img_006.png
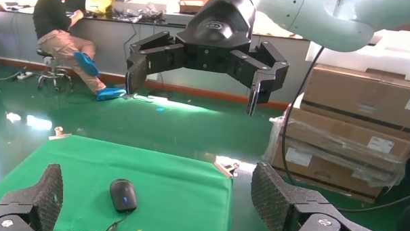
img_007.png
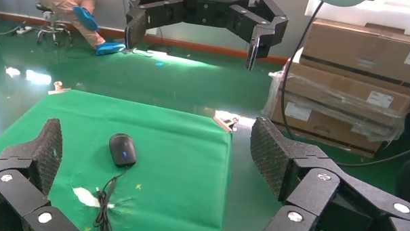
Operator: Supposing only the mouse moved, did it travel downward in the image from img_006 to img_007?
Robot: No.
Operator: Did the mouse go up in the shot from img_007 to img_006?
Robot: No.
